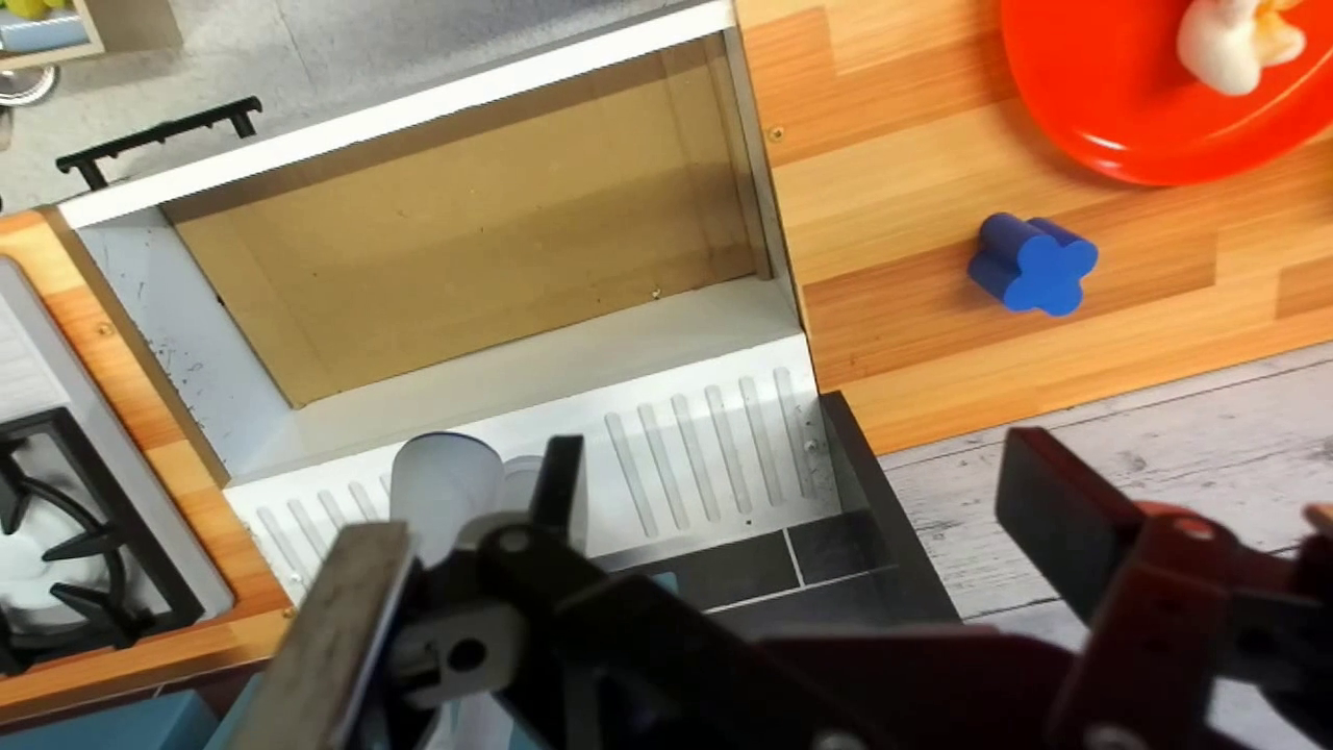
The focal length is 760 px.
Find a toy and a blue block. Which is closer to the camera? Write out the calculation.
Toy: at (1228, 47), depth ≈ 29.4 cm
Blue block: at (1037, 267), depth ≈ 32.9 cm
Compare the depths: 29.4 < 32.9
Answer: toy
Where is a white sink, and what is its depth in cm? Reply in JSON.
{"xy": [412, 114], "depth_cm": 33.7}
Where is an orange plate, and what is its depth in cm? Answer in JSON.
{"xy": [1125, 120], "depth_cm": 33.1}
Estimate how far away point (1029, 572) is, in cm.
31.7
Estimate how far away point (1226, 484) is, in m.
0.353
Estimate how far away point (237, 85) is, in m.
0.835
